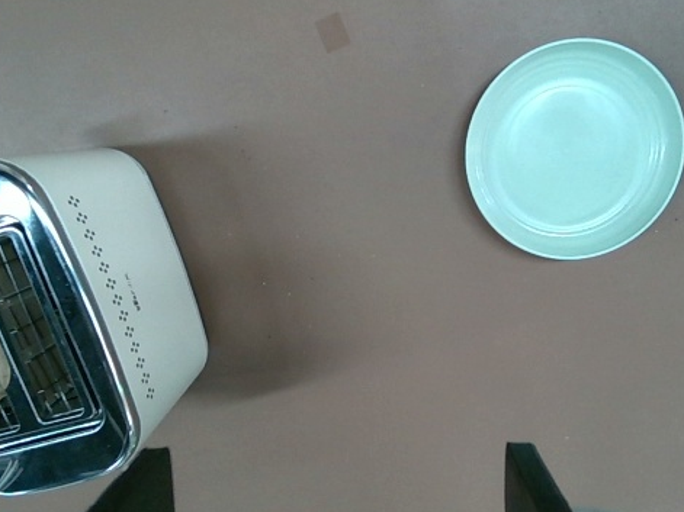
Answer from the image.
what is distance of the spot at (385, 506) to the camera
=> About 24.5 inches.
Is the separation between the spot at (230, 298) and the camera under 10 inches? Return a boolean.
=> False
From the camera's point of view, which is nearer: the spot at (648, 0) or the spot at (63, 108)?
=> The spot at (648, 0).
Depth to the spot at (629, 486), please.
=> About 23.1 inches.
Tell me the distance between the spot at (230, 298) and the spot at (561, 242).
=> About 13.1 inches.
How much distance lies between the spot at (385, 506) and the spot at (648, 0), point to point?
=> About 22.5 inches.
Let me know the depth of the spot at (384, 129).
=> About 20.8 inches.
